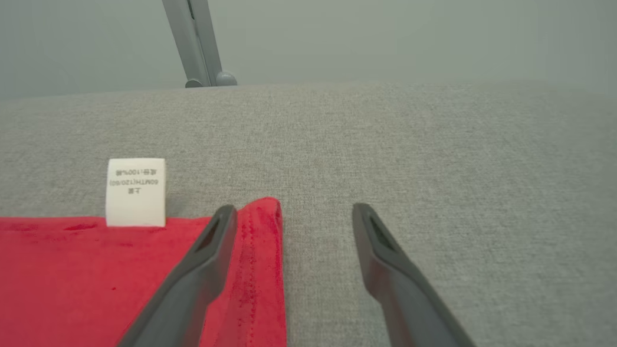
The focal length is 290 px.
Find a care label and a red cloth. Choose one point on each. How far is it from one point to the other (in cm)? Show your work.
Care label: at (135, 189), depth ≈ 13.6 cm
Red cloth: at (30, 289), depth ≈ 12.1 cm
Offset across the image ≈ 5.8 cm
Depth offset = 13.6 - 12.1 = 1.5 cm
Straight-line distance = √(offset across the image² + depth offset²) = √(5.8² + 1.5²) = 6.0 cm
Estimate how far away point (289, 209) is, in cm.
15.2
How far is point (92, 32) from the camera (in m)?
0.500
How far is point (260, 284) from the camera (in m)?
0.118
